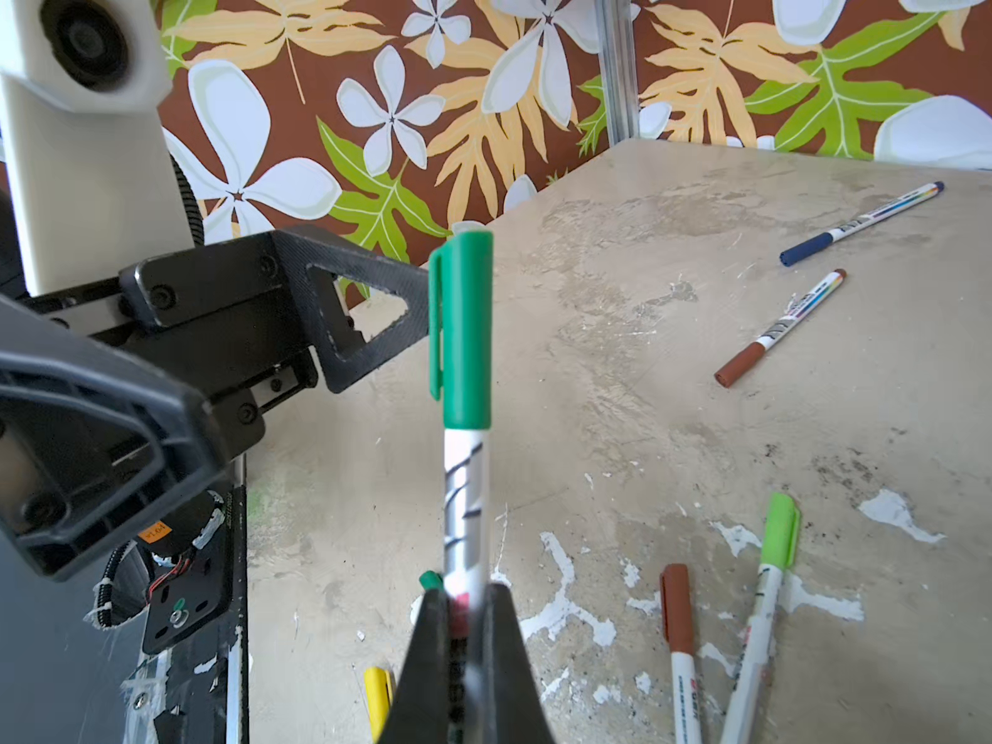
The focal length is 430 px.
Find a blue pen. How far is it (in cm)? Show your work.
Pixel: (927, 192)
Edge pixels: (781, 261), (943, 183)
Size in the image = √((943 - 781)² + (261 - 183)²) = 180 px
True size ≈ 14.4 cm
Depth = focal length · true size / size in the image = 430 · 14.4 / 180 = 34.4 cm
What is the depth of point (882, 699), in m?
0.180
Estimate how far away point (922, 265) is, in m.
0.320
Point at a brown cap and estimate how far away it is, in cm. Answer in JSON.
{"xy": [676, 576], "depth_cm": 23.1}
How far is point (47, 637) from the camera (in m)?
0.388
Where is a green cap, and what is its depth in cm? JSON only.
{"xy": [462, 260], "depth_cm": 8.9}
